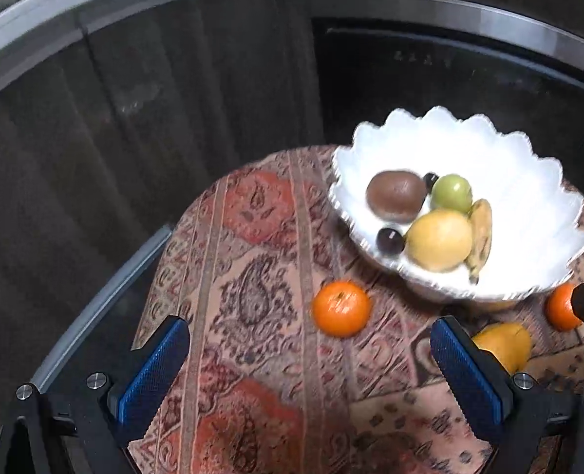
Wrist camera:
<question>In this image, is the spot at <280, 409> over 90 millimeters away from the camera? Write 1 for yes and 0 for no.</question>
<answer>1</answer>
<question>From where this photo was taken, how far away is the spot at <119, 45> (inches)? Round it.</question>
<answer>Estimated at 11 inches.</answer>
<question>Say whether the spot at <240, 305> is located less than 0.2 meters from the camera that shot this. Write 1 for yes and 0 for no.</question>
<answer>0</answer>
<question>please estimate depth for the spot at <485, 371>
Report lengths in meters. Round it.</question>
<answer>The camera is 0.07 meters from the spot at <485, 371>.</answer>
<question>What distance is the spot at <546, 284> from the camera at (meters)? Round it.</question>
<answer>Around 0.17 meters.</answer>
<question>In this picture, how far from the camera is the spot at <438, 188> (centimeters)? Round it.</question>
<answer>I'd say 29 centimeters.</answer>
